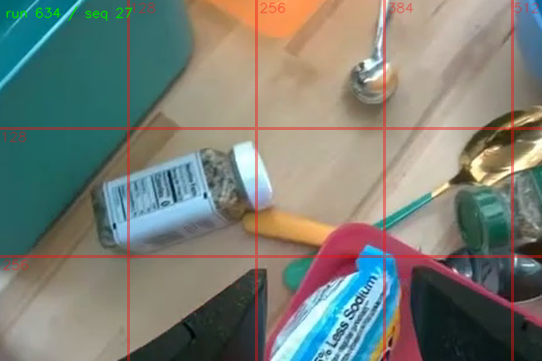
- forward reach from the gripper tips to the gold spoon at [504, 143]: 16.3 centimeters.
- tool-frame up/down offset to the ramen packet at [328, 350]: 5.0 centimeters down.
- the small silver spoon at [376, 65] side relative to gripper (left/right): Right.
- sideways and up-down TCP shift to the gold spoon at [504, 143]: 11.7 centimeters right / 0.6 centimeters up.
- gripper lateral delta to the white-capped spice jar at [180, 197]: 8.3 centimeters left.
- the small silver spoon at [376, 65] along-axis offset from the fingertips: 21.6 centimeters.
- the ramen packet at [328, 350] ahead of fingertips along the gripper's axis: 3.7 centimeters.
